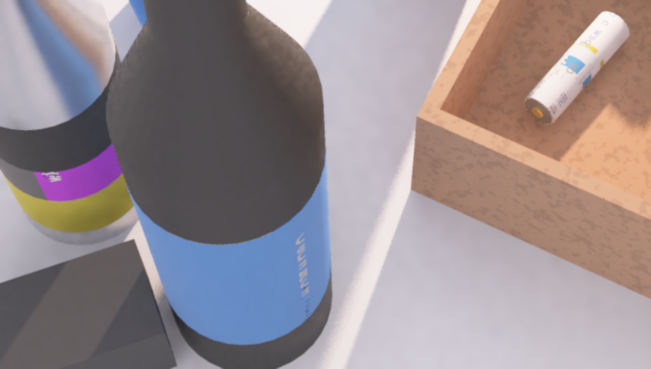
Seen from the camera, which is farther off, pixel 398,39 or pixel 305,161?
pixel 398,39

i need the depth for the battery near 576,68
66.2 cm

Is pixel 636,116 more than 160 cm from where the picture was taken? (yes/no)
no

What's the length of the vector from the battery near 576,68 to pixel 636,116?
4.0 cm

